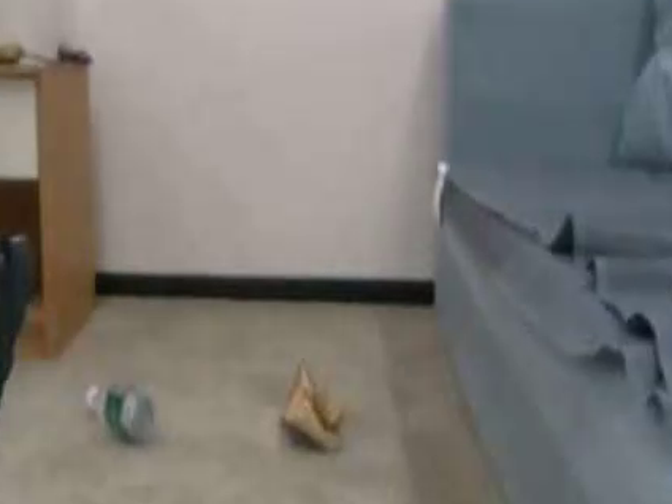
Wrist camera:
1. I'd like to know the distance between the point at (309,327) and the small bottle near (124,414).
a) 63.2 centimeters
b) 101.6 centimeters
a
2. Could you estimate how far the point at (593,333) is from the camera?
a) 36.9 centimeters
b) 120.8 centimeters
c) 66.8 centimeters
c
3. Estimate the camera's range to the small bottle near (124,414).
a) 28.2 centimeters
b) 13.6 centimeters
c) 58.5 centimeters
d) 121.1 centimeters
d
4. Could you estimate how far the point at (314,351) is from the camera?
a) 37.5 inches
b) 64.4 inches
b
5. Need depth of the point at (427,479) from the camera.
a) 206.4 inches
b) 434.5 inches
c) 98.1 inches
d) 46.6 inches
d
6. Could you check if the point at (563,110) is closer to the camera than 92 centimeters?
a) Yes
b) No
b
